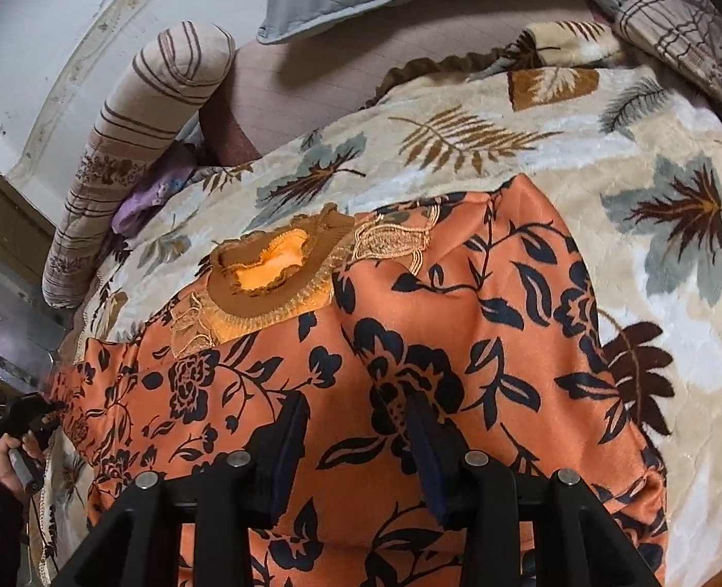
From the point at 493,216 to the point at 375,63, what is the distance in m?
0.335

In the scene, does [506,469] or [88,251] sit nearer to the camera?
[506,469]

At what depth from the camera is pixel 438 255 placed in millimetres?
201

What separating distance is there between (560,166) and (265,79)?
433mm

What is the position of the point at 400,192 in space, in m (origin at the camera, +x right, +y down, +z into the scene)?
(0.035, -0.088, 0.265)

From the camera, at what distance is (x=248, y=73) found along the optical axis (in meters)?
0.399

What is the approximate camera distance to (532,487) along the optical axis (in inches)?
2.45

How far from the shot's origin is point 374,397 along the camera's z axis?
0.163 metres

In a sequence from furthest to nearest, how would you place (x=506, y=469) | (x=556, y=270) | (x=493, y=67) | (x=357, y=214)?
(x=493, y=67) > (x=357, y=214) > (x=556, y=270) > (x=506, y=469)

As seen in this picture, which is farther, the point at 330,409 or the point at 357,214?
the point at 357,214

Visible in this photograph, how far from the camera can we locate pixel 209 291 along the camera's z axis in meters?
0.300

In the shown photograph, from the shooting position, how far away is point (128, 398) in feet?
0.812

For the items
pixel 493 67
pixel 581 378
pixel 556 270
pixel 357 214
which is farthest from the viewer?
pixel 493 67

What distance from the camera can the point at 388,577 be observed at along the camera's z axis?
0.106 meters

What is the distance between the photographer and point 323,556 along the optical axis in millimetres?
124

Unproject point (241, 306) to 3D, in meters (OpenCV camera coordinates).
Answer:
(-0.104, 0.010, 0.264)

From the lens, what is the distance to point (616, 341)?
0.132m

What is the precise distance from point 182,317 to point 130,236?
0.371 meters

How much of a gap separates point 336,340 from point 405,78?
14.93 inches

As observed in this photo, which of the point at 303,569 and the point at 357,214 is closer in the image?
the point at 303,569

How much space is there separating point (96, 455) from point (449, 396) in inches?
14.61

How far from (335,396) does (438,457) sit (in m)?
0.107

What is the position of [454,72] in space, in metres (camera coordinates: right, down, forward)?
(0.126, -0.298, 0.337)
